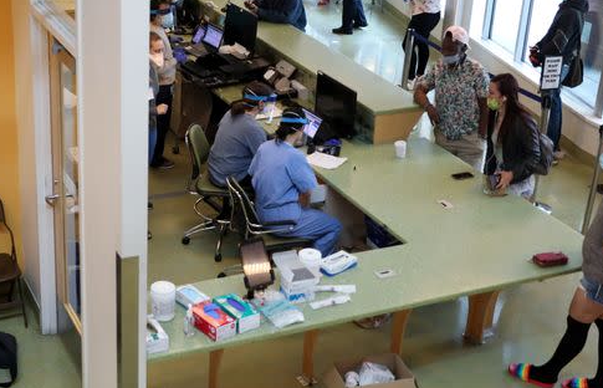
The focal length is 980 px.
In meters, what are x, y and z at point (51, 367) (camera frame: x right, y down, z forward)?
(-1.54, 1.07, 5.99)

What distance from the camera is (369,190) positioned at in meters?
6.81

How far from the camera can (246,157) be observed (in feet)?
23.8

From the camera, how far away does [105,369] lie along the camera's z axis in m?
5.08

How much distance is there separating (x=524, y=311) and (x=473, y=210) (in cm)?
90

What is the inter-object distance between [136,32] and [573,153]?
6593 millimetres

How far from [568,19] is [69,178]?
518cm

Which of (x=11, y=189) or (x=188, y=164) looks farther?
(x=188, y=164)

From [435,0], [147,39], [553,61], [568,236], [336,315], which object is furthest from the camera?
[435,0]

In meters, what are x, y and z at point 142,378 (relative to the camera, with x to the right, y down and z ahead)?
(-0.79, 0.91, 4.83)

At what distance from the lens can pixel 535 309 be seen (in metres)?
7.00

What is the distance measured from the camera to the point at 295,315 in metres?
5.15

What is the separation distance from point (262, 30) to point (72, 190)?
406cm

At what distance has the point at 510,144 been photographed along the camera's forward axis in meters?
6.87

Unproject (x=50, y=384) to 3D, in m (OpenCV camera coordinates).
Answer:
(-1.50, 1.14, 5.82)

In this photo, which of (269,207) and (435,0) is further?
(435,0)

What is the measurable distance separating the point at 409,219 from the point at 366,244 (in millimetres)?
1031

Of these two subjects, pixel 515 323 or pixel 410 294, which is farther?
pixel 515 323

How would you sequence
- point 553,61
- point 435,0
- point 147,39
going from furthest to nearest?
point 435,0
point 553,61
point 147,39

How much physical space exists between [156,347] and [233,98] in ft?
12.6

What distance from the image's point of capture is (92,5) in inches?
176

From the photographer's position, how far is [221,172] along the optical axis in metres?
7.32

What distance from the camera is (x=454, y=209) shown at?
6.59 meters
